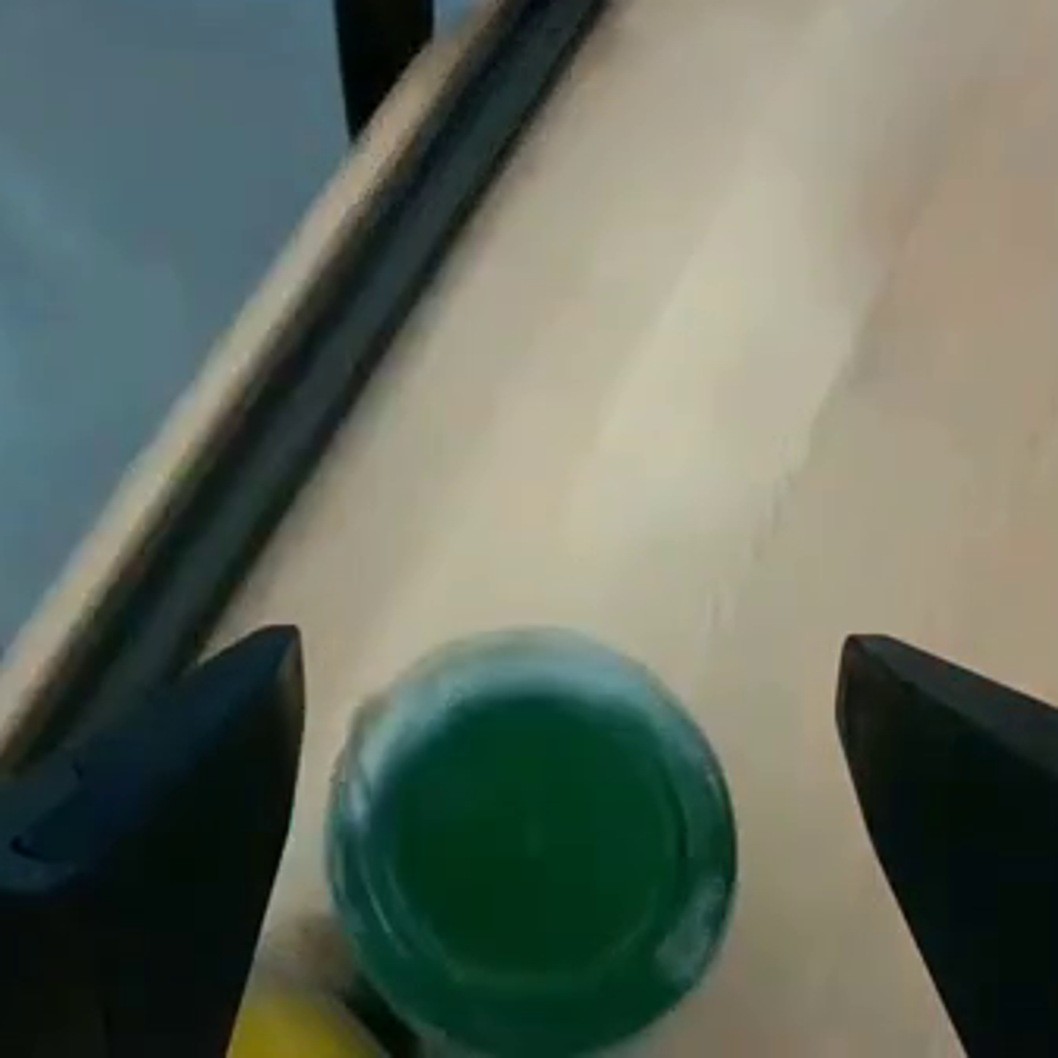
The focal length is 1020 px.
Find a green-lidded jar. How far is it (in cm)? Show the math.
Pixel: (532, 842)
Endpoints: (331, 844), (733, 844)
Apparent size = 733 − 331 = 402 px
Physical size ≈ 4.3 cm
Depth = focal length × physical size / apparent size = 1020 × 4.3 / 402 = 10.9 cm
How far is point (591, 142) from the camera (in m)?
0.266
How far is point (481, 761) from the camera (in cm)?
11.0
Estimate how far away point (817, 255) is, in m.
0.255
